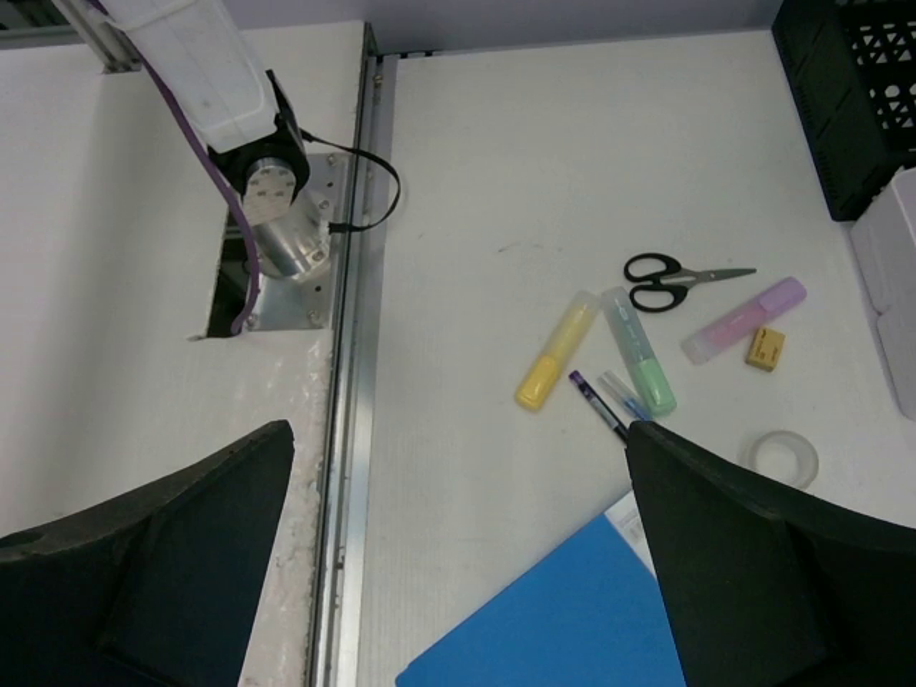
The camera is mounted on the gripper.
Q1. If a sideways scanning beam hits the blue folder at 580,621 after the tape roll at 806,457, is it travelling toward the right or left?
A1. left

Q2. To crop away whatever lies beyond the tape roll at 806,457, on the side opposite the blue folder at 580,621, which edge of the image would you trim, left or right?
A2. right

